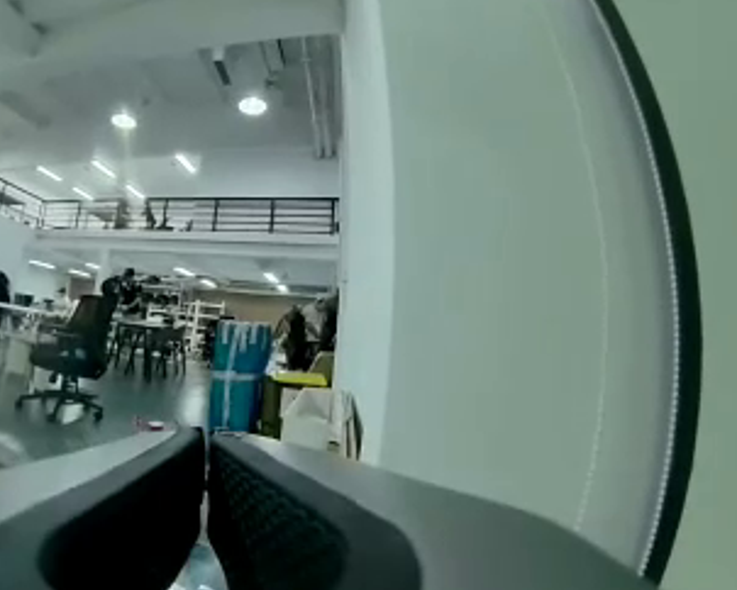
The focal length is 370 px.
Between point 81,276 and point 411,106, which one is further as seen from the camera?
point 81,276

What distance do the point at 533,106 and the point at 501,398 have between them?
214mm

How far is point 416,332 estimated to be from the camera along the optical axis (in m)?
0.252

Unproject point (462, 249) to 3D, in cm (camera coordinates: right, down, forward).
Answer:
(6.4, -2.9, 26.1)

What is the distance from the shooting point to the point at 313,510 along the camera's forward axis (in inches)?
2.81

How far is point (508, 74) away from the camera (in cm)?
28.2

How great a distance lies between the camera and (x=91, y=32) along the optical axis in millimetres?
1353

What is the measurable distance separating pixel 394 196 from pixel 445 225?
0.040 meters

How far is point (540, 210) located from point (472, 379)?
0.406 feet

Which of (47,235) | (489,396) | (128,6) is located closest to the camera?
(489,396)

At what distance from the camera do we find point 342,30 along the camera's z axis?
1.661m

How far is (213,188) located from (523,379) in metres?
4.853

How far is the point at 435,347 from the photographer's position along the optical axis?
252mm

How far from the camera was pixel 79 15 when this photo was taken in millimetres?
1296

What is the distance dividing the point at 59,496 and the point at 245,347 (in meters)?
2.907

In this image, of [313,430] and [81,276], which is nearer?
[313,430]

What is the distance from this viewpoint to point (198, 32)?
1483 millimetres

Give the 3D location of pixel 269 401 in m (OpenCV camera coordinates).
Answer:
(-0.726, 0.850, 2.810)

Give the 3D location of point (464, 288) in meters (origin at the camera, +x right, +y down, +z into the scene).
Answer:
(0.064, -0.003, 0.258)

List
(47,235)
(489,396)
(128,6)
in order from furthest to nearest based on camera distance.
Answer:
(47,235) → (128,6) → (489,396)

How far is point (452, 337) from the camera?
25.4cm

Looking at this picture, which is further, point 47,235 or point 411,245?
point 47,235

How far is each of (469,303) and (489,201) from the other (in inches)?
2.85
